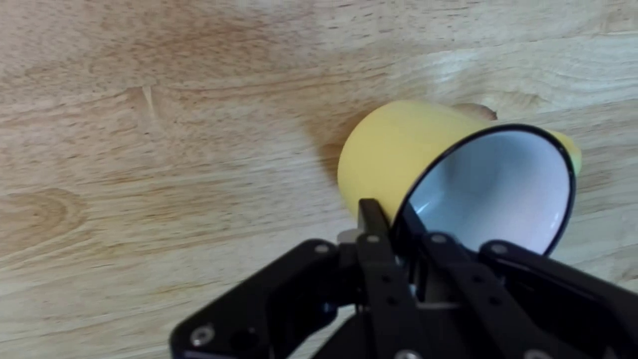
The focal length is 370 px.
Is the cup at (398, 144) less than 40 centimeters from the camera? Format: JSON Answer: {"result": true}
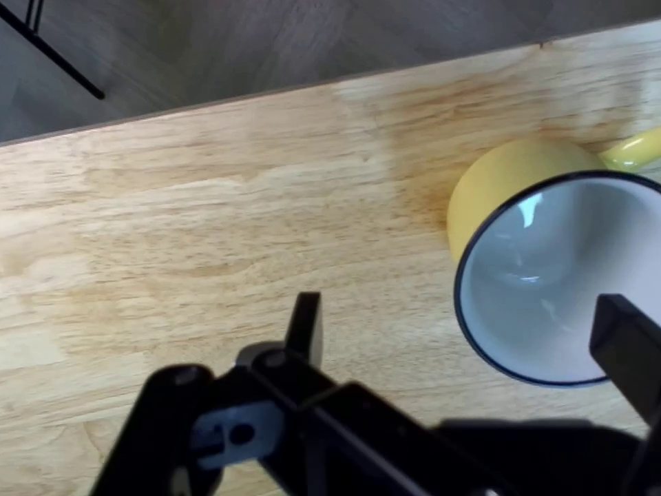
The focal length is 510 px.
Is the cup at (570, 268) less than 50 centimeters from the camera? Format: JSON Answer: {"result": true}
